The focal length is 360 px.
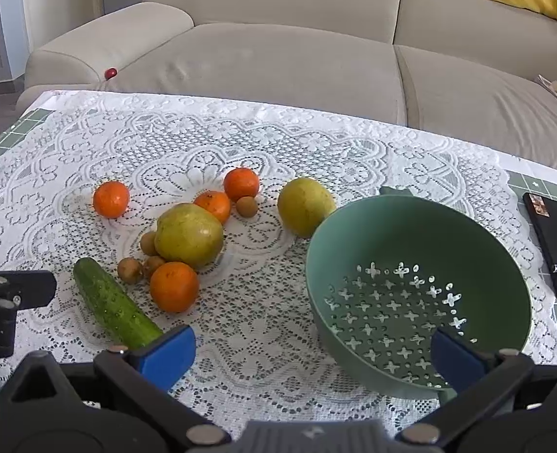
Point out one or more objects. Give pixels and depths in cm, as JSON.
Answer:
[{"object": "empty perforated green plastic colander", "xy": [417, 288], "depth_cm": 36.1}]

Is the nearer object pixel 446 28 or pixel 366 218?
pixel 366 218

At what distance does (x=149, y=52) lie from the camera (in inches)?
37.29

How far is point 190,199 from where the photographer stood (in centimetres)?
45.3

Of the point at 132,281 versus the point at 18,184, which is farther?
the point at 18,184

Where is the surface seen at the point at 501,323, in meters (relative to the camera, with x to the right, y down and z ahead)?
(0.196, 0.085, 0.273)

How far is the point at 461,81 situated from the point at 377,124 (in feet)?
1.368

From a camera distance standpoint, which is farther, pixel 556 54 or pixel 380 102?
pixel 556 54

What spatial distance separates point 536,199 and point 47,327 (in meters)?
0.679

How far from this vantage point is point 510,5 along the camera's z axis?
971 millimetres

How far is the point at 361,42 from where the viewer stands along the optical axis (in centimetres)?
102.4

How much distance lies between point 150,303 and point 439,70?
0.930 metres

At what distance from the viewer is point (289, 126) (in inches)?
23.46

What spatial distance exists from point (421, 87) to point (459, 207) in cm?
46.2

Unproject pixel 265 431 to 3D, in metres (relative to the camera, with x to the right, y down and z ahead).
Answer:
(-0.003, 0.034, 0.054)

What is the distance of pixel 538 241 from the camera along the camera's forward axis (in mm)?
422

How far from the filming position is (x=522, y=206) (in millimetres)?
480

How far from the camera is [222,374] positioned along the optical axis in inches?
11.47
